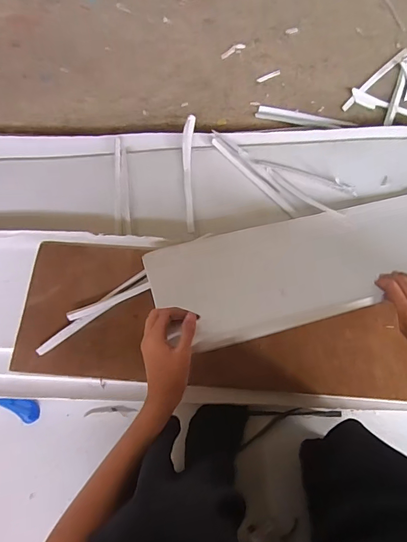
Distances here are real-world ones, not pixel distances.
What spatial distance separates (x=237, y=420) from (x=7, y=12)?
1.261m

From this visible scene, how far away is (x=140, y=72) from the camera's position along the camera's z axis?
1.051m

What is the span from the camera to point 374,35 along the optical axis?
3.351 ft

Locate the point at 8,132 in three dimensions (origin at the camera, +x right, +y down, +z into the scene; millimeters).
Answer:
(-469, -330, 979)

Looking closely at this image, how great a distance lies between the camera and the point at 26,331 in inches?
24.77

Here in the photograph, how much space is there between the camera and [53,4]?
1.159 metres

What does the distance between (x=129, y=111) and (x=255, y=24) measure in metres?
0.416

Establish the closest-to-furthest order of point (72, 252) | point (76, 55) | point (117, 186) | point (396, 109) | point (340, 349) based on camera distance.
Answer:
point (340, 349) < point (72, 252) < point (117, 186) < point (396, 109) < point (76, 55)

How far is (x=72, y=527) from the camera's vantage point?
309 mm

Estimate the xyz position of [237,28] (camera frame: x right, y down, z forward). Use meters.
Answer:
(0.090, -0.633, 1.072)

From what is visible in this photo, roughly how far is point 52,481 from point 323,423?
1.417 feet

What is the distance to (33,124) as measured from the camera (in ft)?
3.264

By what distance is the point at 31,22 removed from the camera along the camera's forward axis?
3.738ft

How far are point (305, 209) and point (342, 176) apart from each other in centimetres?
11.5

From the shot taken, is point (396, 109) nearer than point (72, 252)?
No

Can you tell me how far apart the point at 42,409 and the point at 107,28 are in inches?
39.89

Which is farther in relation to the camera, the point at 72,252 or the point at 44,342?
the point at 72,252

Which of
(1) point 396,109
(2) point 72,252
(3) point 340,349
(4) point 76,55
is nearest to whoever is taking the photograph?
(3) point 340,349

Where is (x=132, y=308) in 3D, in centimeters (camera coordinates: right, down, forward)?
(-11.5, 6.3, 63.6)

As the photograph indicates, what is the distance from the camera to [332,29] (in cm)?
103.8

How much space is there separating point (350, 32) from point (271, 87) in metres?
0.263

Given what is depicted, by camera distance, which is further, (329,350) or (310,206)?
(310,206)

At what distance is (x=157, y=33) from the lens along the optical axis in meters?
1.102
